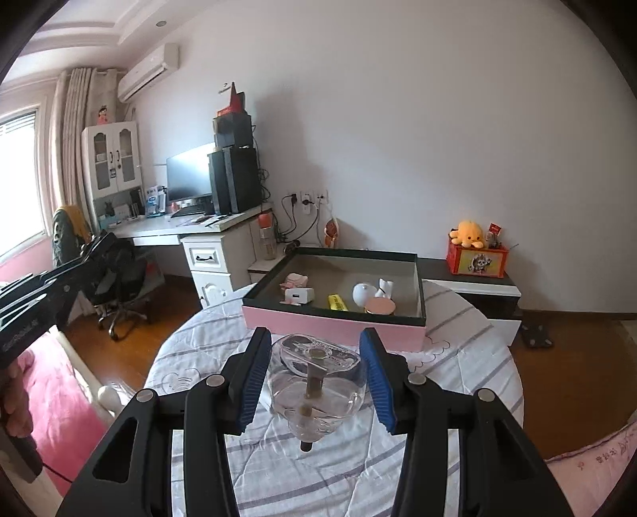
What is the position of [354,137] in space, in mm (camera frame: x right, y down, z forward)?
(231, -747, 1204)

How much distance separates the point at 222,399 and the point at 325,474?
0.611 feet

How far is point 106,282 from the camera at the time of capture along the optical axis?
4.284 ft

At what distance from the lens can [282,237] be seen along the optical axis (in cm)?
156.9

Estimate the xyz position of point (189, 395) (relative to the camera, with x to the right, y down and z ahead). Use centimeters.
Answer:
(-3.9, 3.9, 6.3)

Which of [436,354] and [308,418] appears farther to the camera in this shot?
[436,354]

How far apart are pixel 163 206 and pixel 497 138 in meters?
2.499

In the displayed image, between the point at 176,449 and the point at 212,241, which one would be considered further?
the point at 212,241

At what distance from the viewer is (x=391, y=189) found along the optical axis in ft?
4.134

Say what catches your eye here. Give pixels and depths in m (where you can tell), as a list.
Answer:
- glass bottle (315,392)
- pink box (333,328): 0.339 m

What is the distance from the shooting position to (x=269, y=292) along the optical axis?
1.469 feet

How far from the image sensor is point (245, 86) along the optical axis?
4.048 ft

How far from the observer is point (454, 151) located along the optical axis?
1051 millimetres

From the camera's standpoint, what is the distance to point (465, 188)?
43.83 inches

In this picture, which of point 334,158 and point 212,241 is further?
point 334,158

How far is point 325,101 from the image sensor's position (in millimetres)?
1158

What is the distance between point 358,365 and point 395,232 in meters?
1.356

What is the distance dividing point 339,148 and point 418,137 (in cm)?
45.3
